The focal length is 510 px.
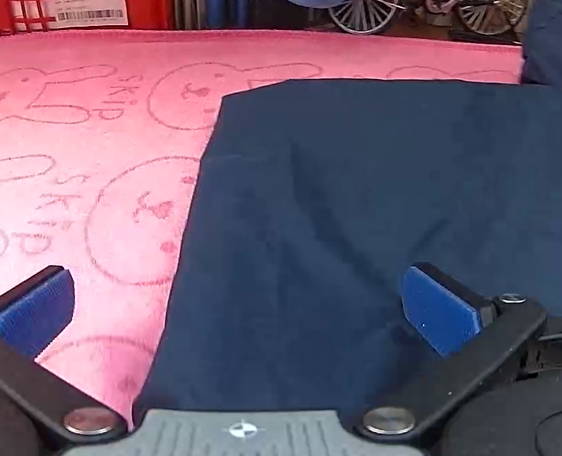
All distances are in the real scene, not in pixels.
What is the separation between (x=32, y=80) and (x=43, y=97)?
2.7 centimetres

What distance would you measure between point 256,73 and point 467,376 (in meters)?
0.250

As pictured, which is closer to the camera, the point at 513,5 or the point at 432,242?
the point at 432,242

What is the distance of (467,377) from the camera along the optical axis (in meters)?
0.072

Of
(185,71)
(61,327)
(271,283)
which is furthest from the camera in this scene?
(185,71)

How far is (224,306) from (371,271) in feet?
0.151

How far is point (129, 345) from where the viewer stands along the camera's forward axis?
0.159 metres

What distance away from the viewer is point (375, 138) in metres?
0.202

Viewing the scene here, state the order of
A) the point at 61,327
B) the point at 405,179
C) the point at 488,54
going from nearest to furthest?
the point at 61,327 < the point at 405,179 < the point at 488,54

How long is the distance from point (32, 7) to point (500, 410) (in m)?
0.388

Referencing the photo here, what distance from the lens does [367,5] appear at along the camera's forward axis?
33.7 centimetres

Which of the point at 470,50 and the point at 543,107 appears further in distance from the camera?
the point at 470,50

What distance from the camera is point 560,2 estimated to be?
0.786 feet

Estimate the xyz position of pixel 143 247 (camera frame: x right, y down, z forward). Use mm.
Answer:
(-52, 8, 191)

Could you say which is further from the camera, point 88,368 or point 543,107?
point 543,107

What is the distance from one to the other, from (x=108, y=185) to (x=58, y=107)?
0.083 metres

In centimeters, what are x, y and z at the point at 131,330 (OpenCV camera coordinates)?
(-4.9, 3.5, 16.3)

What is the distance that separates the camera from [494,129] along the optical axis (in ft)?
0.647

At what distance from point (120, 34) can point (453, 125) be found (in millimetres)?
244

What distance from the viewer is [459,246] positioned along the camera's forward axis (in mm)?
159

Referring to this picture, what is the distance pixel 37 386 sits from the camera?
2.65 inches

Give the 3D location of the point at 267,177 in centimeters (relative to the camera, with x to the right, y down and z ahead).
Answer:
(-0.5, -1.9, 19.0)

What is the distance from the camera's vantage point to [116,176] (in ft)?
0.723
